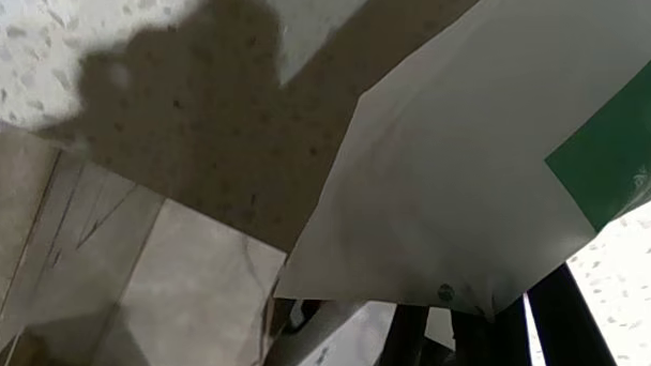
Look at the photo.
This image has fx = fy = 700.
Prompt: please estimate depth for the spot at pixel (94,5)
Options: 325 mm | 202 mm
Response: 202 mm

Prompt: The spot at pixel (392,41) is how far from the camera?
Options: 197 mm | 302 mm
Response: 197 mm

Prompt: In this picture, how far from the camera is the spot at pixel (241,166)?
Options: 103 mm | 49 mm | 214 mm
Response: 214 mm

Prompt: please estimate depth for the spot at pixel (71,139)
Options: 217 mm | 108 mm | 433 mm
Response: 217 mm

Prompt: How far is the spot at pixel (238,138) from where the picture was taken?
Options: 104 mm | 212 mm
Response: 212 mm

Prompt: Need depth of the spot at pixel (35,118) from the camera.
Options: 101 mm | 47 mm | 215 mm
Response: 215 mm

